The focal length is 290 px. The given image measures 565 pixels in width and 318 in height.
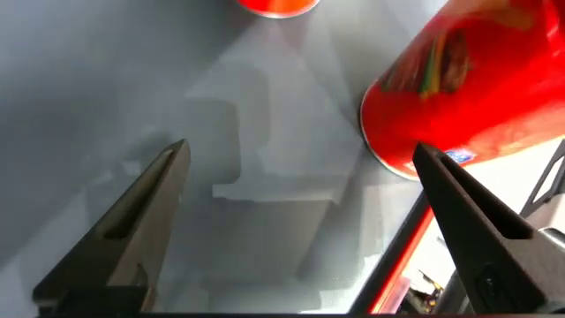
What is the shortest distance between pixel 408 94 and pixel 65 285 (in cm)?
13.3

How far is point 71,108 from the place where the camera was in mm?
152

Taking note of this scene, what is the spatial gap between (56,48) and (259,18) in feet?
0.376

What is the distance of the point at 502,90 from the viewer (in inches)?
3.58

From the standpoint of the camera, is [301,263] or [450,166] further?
[301,263]

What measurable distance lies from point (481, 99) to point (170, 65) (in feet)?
0.495

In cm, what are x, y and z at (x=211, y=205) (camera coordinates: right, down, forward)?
(-3.5, 1.9, 14.7)

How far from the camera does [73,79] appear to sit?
156 millimetres

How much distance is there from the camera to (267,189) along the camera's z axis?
0.498 feet

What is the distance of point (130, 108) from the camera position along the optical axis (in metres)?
0.155

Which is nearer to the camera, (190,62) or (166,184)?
(166,184)

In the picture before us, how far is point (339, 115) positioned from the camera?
0.548 feet

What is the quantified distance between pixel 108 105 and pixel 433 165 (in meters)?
0.161

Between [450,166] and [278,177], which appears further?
[278,177]

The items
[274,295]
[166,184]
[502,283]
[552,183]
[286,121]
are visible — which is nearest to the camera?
[502,283]

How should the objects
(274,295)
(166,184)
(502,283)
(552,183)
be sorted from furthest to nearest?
(552,183)
(274,295)
(166,184)
(502,283)

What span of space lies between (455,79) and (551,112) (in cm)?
2.9

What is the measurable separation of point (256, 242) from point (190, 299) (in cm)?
3.9

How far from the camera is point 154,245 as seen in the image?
9.2 centimetres

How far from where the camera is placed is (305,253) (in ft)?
0.478

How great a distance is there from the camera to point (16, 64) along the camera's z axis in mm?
155

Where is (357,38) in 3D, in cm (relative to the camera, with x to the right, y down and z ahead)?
(4.8, -8.1, 18.0)

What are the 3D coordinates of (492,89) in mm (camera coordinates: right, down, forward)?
(69, -26, 93)
